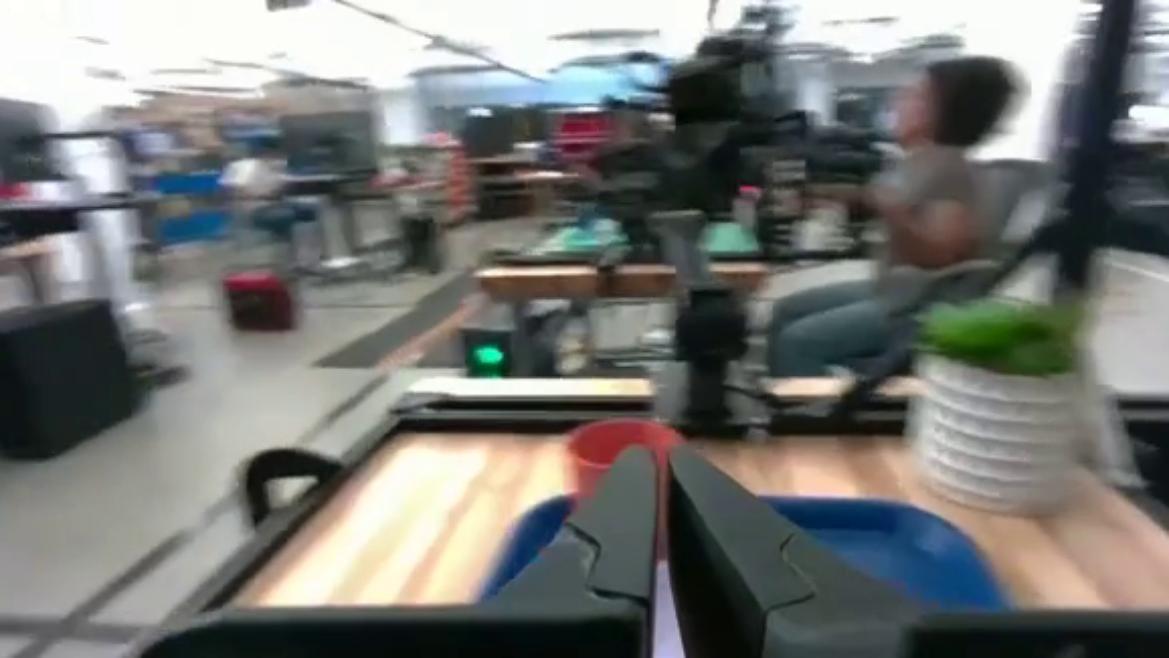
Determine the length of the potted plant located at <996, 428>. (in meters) I'd say 0.175 meters.
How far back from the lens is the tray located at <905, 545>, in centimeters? 51.2 centimeters from the camera.
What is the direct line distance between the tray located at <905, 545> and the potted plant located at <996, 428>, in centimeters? Roughly 12.1 centimeters.
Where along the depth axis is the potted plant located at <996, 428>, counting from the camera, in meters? 0.523 meters, roughly.
